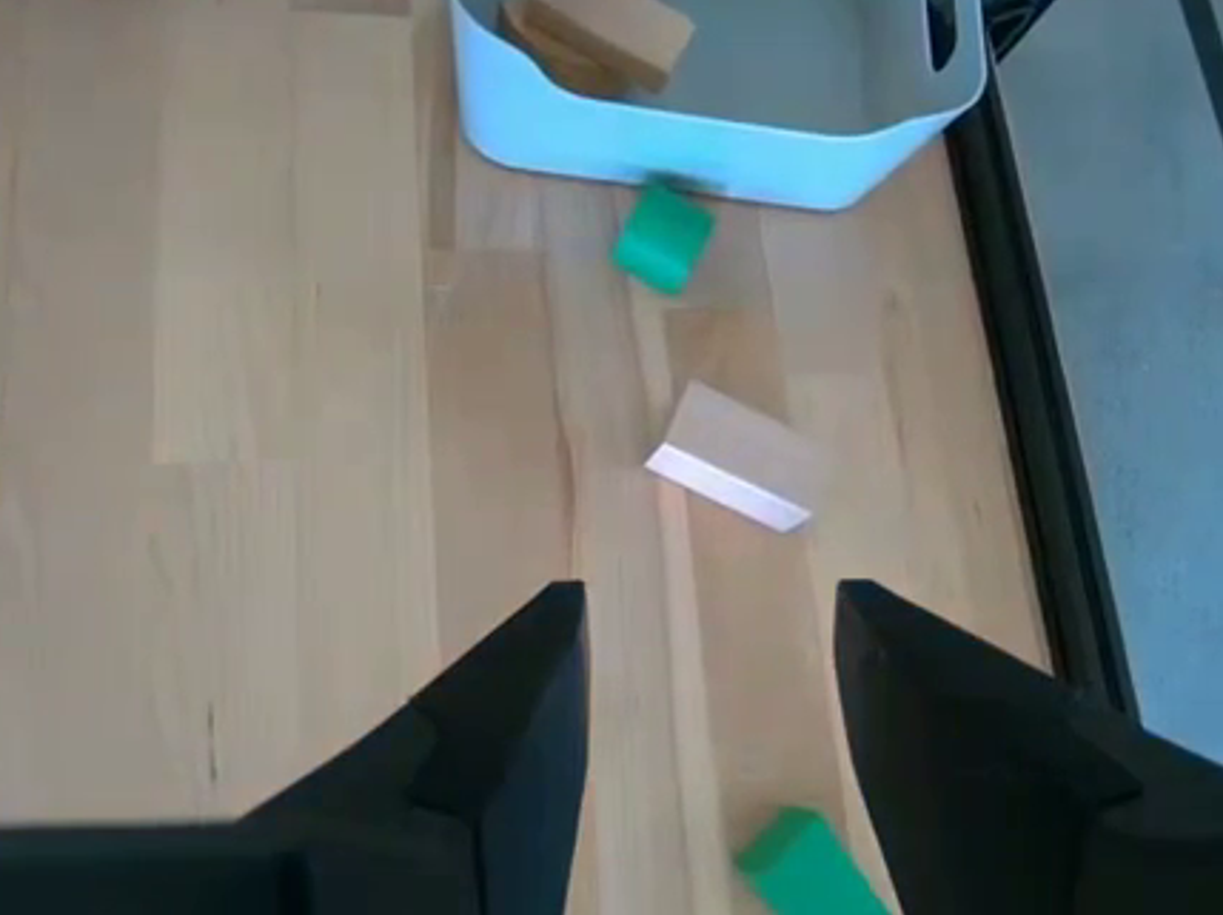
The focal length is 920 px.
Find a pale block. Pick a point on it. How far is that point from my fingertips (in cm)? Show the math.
Where the fingertips would meet: pixel (727, 626), depth ~ 10.9 cm
Pale block: pixel (728, 457), depth ~ 33.3 cm
Ahead = object depth - fingertip depth = 33.3 - 10.9 = 22.4 cm
Right of the fingertips ~ 2.2 cm
Down from the fingertips ~ -2.3 cm
Total distance = sqrt(ahead**2 + right**2 + down**2) = sqrt(22.4**2 + 2.2**2 + (-2.3)**2) = 22.6 cm
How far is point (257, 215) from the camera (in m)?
0.349
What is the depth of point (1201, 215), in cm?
159.0
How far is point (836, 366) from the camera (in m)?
0.386
